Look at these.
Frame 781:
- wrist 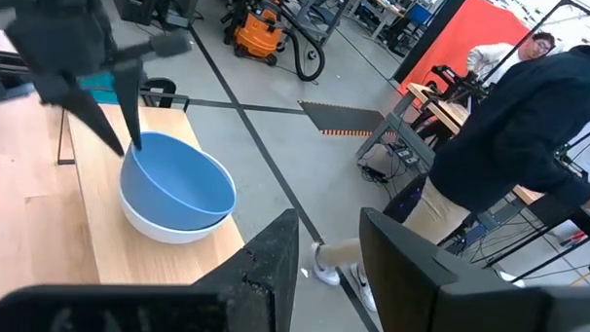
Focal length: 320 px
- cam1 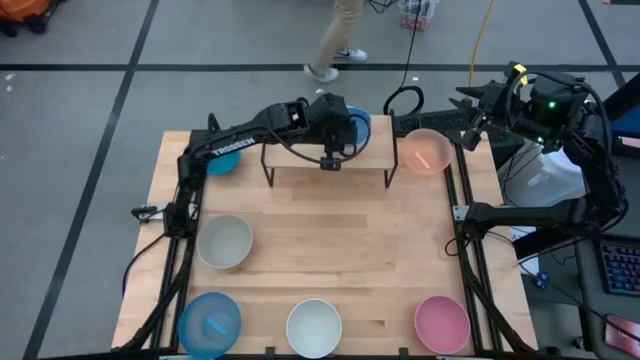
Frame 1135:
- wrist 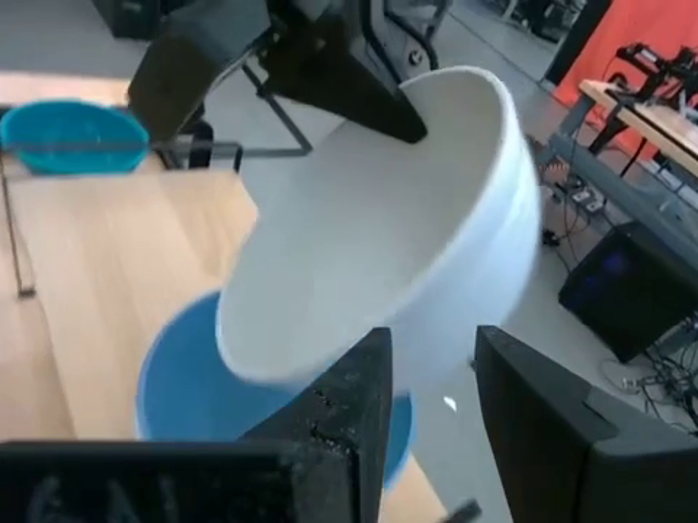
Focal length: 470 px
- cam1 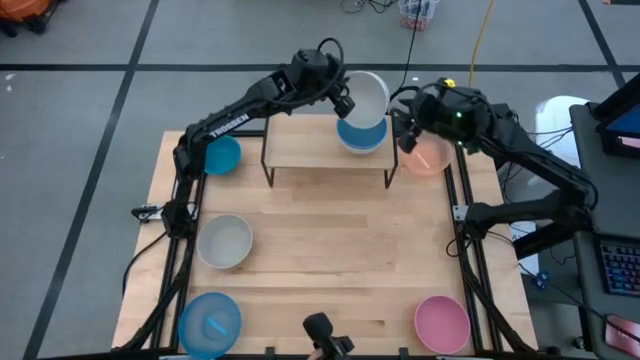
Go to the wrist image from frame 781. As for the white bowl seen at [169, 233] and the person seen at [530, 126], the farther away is the person.
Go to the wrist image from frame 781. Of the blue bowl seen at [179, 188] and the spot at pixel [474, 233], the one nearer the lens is the blue bowl seen at [179, 188].
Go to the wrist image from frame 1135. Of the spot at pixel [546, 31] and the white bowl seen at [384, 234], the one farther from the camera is the spot at pixel [546, 31].
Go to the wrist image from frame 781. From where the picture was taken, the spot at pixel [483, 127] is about 113 centimeters away.
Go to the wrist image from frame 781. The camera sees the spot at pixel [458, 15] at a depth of 452 centimeters.
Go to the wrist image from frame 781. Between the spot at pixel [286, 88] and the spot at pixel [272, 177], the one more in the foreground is the spot at pixel [272, 177].
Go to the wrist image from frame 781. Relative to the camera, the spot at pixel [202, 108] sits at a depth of 237 centimeters.
